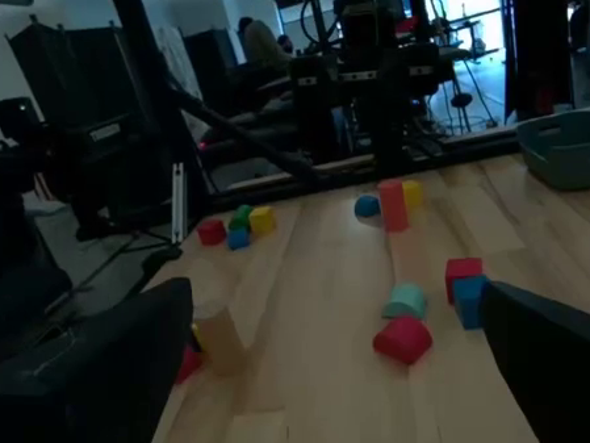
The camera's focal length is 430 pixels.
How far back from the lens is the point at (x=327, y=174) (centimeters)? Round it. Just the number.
79
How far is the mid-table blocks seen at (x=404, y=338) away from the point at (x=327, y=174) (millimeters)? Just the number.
495
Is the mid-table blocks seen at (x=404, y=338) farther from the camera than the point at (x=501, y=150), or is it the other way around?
point at (x=501, y=150)
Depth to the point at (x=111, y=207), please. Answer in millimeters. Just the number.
946
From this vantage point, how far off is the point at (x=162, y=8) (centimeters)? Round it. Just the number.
501
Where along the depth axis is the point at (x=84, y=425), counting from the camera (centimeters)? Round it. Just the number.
6
